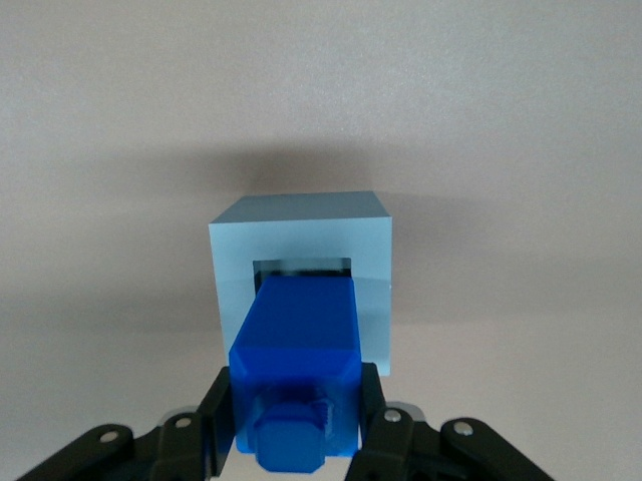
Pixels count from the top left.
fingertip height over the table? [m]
0.126 m.
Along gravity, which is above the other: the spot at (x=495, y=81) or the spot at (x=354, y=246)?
The spot at (x=354, y=246).
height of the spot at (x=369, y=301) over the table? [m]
0.078 m.
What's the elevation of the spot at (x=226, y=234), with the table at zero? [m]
0.079 m.
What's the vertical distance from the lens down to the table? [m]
0.260 m.
